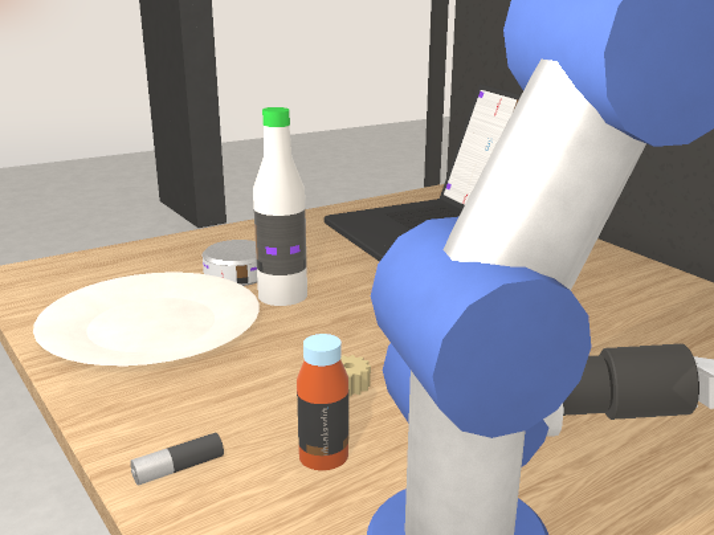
The distance of the bottle @ <322, 404> from the plate @ <146, 318> is about 35.5 centimeters.
The range from the camera to the plate @ <146, 318> is 89.1 centimeters.
As the crow flies, the can @ <232, 261> to the battery @ <176, 458> is 37.9 centimeters.
The distance of the point at <323, 529> from the point at <98, 380> is about 31.6 centimeters.
A straight line from the point at <486, 445> to the point at <655, 35> would be 24.5 centimeters long.
Measured from the camera, the point at <323, 529> is 57.1 centimeters away.
